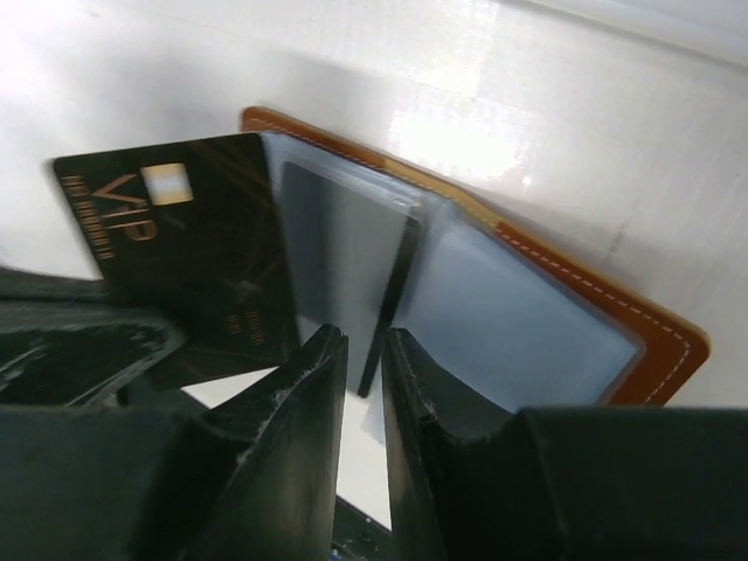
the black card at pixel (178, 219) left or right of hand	Left
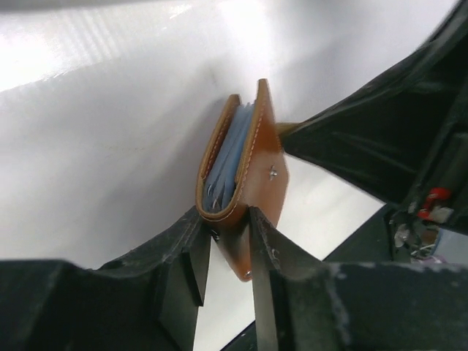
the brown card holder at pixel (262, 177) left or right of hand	Right
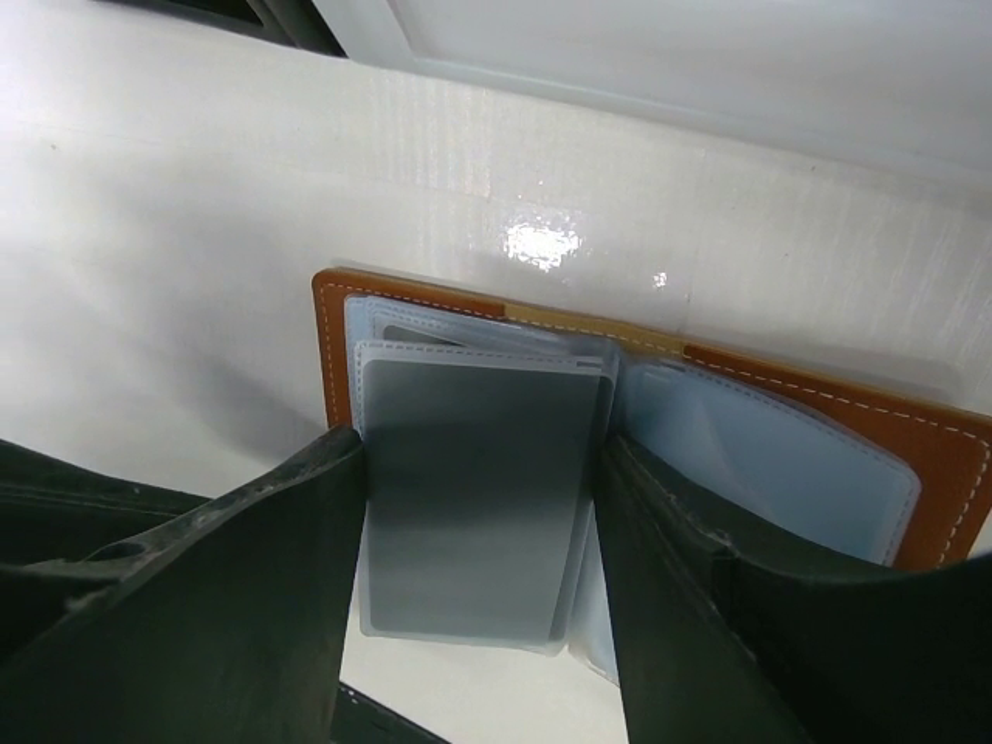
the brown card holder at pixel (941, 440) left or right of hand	Right
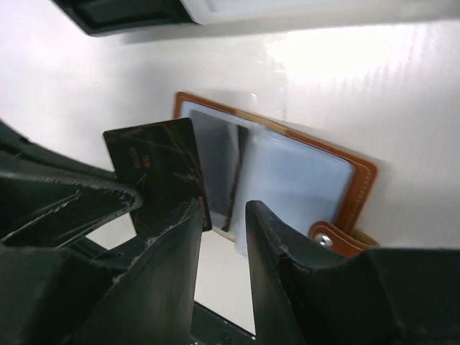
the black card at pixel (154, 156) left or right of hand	Left
